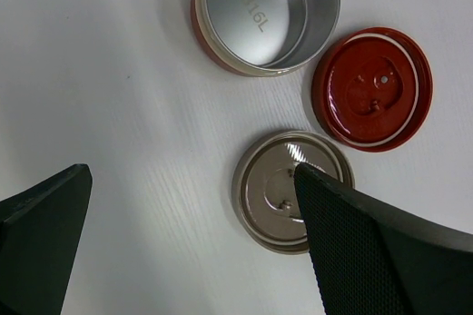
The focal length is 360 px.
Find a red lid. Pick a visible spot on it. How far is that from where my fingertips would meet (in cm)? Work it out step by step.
Where the fingertips would meet: at (189, 172), depth ≈ 14.9 cm
Red lid: at (373, 80), depth ≈ 33.9 cm
Forward = object depth - fingertip depth = 33.9 - 14.9 = 19.0 cm
Right of the fingertips ≈ 17.8 cm
Down from the fingertips ≈ -6.4 cm
Total distance = √(forward² + right² + down²) = √(19.0² + 17.8² + (-6.4)²) = 26.8 cm
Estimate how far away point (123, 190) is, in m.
0.311
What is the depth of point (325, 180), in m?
0.119
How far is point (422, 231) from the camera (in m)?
0.078
